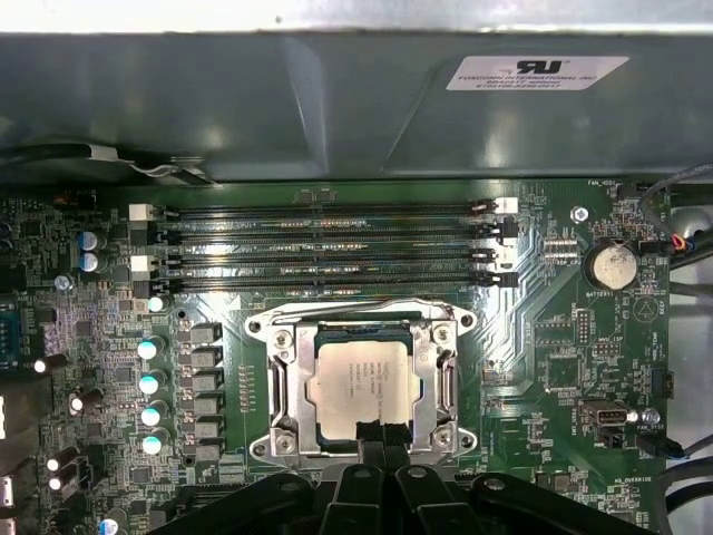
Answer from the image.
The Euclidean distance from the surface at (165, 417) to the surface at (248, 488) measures 112 mm.
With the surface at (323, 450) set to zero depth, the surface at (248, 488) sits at -93 mm.
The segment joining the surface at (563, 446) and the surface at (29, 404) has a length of 237 mm.
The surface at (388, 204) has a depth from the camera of 196 mm.
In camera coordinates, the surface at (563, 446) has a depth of 207 mm.
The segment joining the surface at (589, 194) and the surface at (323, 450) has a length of 169 mm.
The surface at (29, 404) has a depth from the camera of 181 mm.
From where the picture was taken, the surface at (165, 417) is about 197 mm away.
